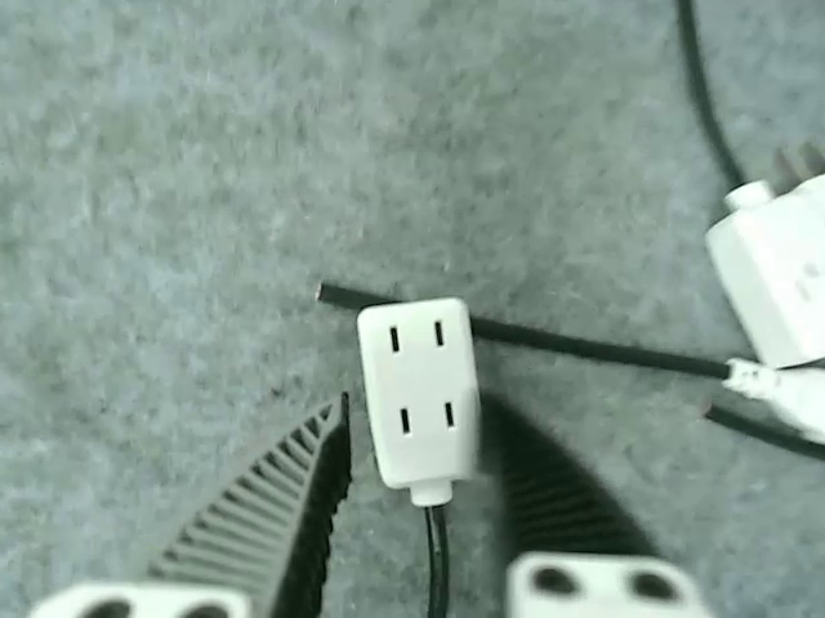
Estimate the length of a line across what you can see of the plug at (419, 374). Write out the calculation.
True span ≈ 5.4 cm
Edge pixels: (411, 303), (436, 505)
Apparent span = √((436 - 411)² + (505 - 303)²) = 204 px
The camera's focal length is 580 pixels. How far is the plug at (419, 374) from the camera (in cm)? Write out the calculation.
Distance from the camera = focal length × true span / apparent span = 580 × 5.4 / 204 = 15.4 cm
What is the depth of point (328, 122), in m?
0.181
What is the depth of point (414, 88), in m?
0.187
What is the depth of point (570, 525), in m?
0.087
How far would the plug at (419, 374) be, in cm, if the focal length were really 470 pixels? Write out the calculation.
Distance from the camera = focal length × true span / apparent span = 470 × 5.4 / 204 = 12.4 cm
